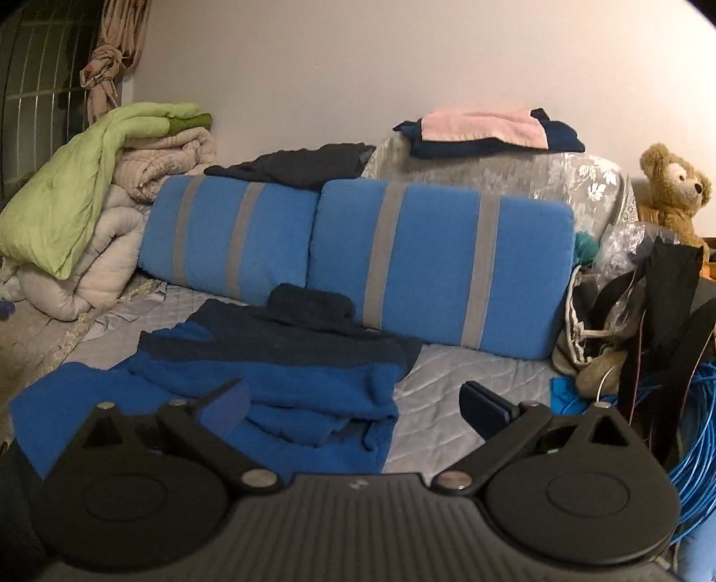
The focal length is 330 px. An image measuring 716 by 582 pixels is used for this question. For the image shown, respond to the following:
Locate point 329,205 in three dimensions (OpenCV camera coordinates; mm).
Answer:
(-63, -225, 761)

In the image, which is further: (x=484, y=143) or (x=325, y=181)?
(x=325, y=181)

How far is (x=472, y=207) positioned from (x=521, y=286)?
0.19 metres

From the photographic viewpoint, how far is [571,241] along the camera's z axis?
579 millimetres

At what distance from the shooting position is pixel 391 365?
552mm

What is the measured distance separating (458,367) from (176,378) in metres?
0.51

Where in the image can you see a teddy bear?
(675,189)

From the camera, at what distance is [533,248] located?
593 millimetres

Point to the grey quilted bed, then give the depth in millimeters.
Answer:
(436, 403), 534 millimeters

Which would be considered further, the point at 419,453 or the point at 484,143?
the point at 484,143

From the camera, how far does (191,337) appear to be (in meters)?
0.61

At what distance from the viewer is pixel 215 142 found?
1.18 metres

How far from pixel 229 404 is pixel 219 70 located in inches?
57.43

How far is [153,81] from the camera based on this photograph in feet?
3.84

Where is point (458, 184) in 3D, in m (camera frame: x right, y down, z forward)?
(0.245, -0.281, 0.744)

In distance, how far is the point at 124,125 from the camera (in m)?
0.73

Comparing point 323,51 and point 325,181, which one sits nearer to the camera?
point 325,181

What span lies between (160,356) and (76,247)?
46.8 cm

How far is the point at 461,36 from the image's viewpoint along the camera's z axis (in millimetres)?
727
